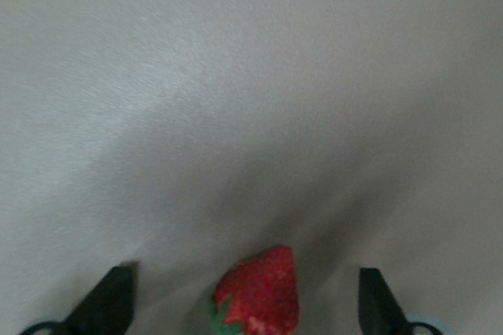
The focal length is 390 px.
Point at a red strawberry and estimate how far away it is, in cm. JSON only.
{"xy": [253, 303], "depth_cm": 13.4}
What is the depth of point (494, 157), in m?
0.17
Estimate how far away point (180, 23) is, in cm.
15.0
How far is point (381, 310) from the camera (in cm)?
11.9
